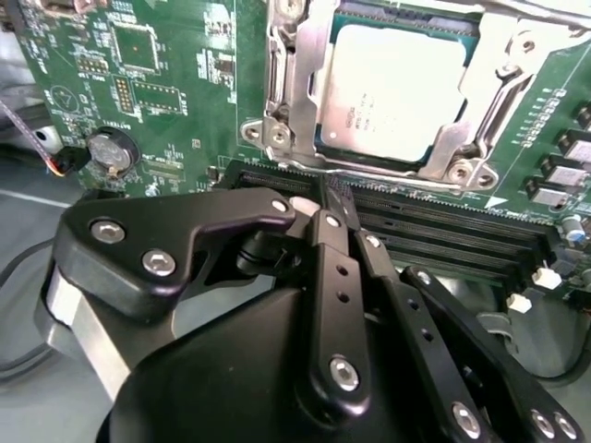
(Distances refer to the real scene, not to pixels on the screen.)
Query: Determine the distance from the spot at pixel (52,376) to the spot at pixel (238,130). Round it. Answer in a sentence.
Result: The distance of the spot at pixel (52,376) from the spot at pixel (238,130) is about 0.12 m.
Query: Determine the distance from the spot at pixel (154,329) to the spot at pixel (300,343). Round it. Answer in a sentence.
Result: The distance of the spot at pixel (154,329) from the spot at pixel (300,343) is about 0.03 m.
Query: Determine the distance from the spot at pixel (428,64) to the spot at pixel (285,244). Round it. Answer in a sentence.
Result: The distance of the spot at pixel (428,64) from the spot at pixel (285,244) is about 0.07 m.
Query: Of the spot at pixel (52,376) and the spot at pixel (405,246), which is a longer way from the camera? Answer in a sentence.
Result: Of the spot at pixel (52,376) and the spot at pixel (405,246), the more distant from the viewpoint is the spot at pixel (405,246).
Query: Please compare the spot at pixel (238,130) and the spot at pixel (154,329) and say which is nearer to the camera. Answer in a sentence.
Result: Checking the spot at pixel (238,130) against the spot at pixel (154,329), the one with less depth is the spot at pixel (154,329).
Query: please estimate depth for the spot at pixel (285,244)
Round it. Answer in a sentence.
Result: The z-distance from the camera to the spot at pixel (285,244) is 0.11 m.
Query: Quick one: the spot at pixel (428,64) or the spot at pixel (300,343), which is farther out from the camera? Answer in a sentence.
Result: Out of the spot at pixel (300,343) and the spot at pixel (428,64), the one further from the camera is the spot at pixel (428,64).
